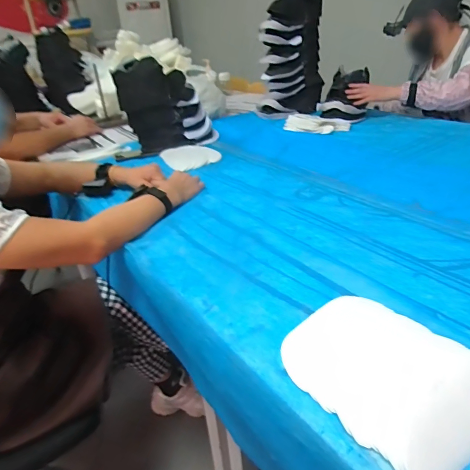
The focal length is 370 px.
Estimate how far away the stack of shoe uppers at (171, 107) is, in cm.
114.7
